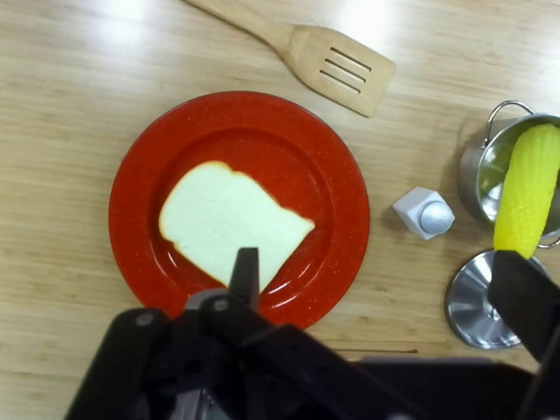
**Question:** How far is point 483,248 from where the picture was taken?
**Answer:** 45.8 centimeters

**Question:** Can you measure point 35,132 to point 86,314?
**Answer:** 19.0 centimeters

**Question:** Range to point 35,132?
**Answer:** 41.8 centimeters

